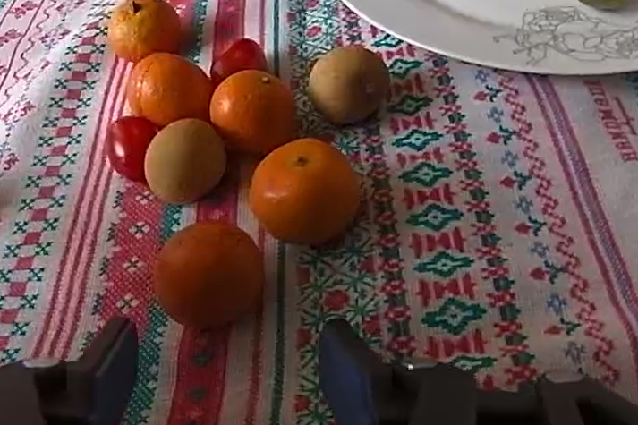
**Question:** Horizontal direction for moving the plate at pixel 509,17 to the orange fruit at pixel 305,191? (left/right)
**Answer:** left

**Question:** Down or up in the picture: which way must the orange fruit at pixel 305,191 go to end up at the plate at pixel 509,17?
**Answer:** up

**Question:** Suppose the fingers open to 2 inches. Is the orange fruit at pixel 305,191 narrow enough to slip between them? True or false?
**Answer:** True

